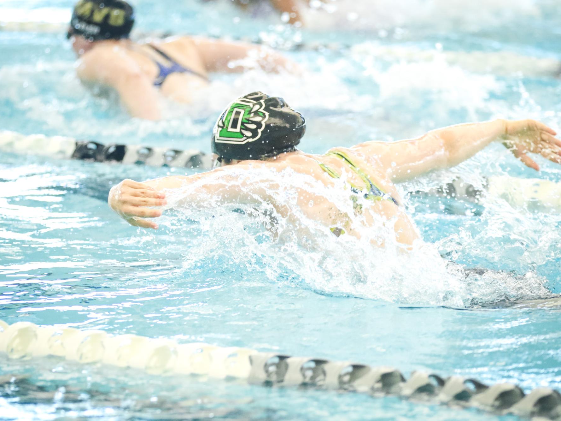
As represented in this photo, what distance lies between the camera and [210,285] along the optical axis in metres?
5.41

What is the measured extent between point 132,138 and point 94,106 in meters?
1.02

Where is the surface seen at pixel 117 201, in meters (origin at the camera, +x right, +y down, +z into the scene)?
(-0.52, -0.03, 4.27)

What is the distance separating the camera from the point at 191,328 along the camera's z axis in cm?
476

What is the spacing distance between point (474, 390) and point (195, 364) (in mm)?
946

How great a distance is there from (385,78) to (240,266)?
20.3ft

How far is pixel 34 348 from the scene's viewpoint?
4510mm

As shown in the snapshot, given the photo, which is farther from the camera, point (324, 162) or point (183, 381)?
point (324, 162)

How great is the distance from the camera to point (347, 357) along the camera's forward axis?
4.38 meters

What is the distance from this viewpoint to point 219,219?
5.55 metres

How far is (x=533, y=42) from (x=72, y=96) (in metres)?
6.28

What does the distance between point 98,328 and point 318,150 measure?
423 cm

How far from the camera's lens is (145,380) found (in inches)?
167

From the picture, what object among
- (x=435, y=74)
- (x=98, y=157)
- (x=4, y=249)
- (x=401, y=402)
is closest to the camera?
(x=401, y=402)

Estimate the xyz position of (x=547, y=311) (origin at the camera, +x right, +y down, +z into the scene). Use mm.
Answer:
(953, 361, 4775)

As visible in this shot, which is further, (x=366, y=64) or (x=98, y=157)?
(x=366, y=64)

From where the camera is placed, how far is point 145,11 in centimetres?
1820

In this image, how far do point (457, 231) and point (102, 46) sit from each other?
144 inches

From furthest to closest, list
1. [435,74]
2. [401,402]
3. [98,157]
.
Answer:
[435,74], [98,157], [401,402]

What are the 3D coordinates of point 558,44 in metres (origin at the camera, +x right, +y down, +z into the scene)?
(3.11, -1.86, 14.99)

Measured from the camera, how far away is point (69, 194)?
7564 mm

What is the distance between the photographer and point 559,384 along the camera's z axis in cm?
398

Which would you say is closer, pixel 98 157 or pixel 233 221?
pixel 233 221
